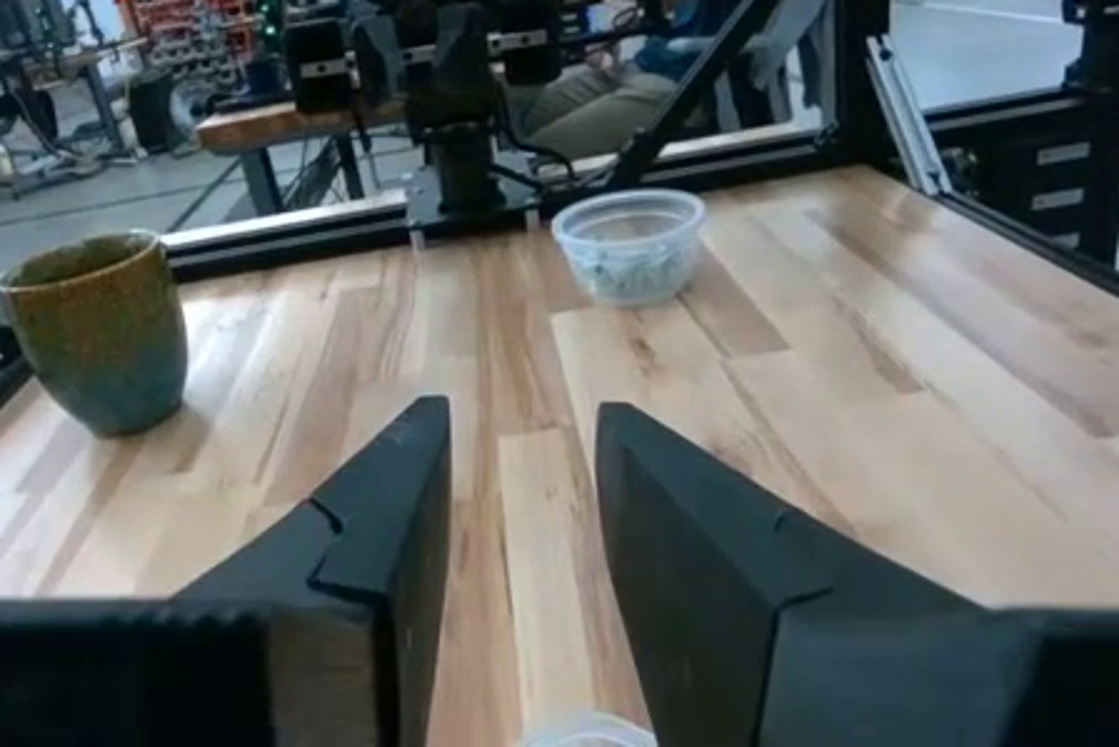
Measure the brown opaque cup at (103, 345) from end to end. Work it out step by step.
True span ~ 13.4 cm
Edge pixels: (72, 242), (130, 433)
Span in the image = sqrt((130 - 72)**2 + (433 - 242)**2) = 200 px
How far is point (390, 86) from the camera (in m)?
0.534
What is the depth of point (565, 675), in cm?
29.9
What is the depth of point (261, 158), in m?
1.812
